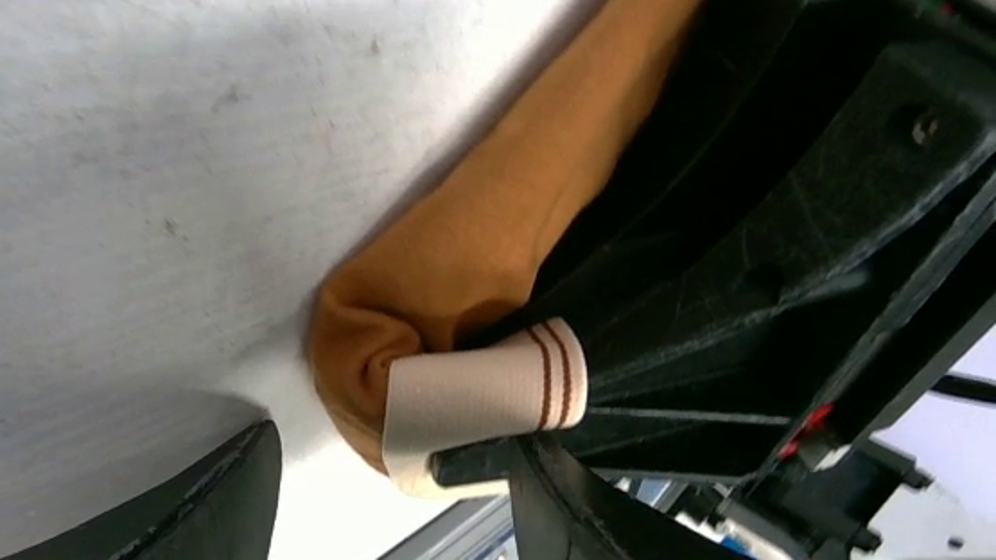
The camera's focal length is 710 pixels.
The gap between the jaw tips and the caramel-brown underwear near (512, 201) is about 5.3 centimetres.
